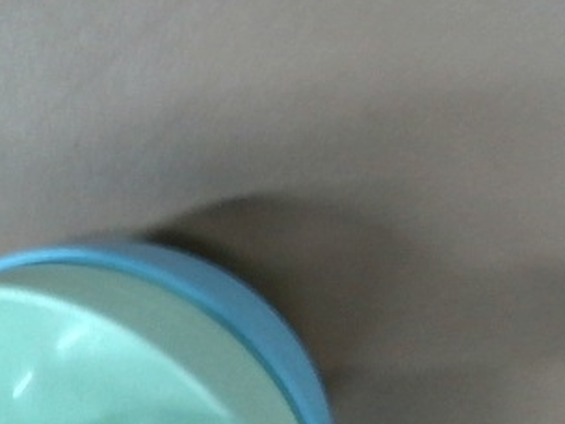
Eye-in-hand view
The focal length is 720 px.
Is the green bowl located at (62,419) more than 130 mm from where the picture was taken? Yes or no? Yes
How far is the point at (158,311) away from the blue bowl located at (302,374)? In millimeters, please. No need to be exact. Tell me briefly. 42 mm
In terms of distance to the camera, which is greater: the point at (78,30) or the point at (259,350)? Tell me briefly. Looks like the point at (78,30).
